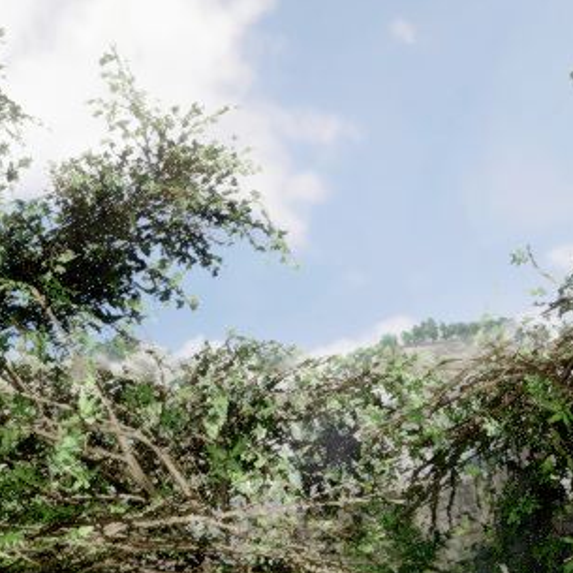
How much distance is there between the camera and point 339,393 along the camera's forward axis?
5417mm

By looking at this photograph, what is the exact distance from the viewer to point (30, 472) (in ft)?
6.25

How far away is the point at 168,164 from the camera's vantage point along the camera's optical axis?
5854 mm

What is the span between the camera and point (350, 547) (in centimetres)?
241

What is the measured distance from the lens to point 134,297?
613 cm

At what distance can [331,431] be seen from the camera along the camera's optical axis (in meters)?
5.87

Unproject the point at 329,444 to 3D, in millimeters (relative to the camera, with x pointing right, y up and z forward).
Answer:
(382, -1412, 5214)

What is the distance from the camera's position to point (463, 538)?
2566cm

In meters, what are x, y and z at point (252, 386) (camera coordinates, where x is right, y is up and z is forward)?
(-0.31, -0.91, 5.32)

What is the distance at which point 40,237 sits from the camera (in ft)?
17.2

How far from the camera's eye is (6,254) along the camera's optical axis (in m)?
5.65
